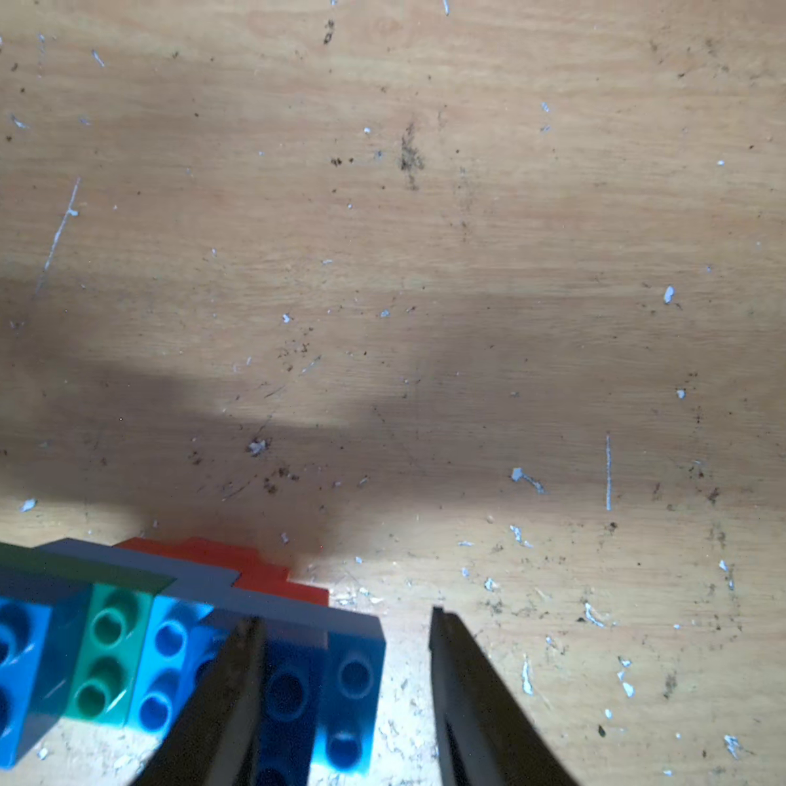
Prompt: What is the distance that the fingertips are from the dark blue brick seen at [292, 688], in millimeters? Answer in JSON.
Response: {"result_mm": 13}

